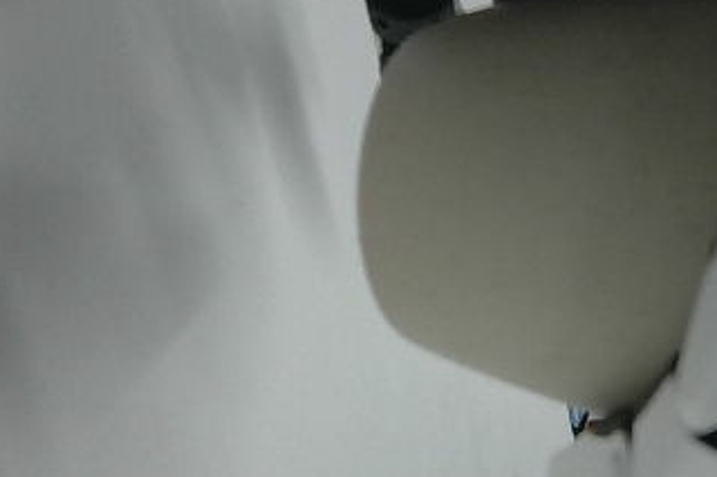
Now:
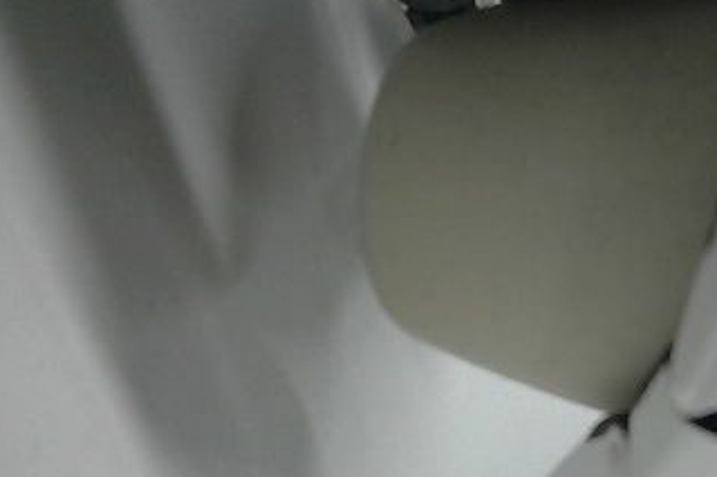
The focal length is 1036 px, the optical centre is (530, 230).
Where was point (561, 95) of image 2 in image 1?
moved
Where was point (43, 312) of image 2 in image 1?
out of view
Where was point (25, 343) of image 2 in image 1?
out of view
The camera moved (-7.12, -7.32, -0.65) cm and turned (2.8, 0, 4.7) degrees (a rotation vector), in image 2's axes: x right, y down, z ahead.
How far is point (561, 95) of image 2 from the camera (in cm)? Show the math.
Same point in image 1: it moved, so can't triangulate
Depth by eye: about 11.0 cm
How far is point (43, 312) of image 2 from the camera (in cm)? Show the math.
Same point in image 1: out of view, so can't triangulate
Depth by eye: about 11.9 cm
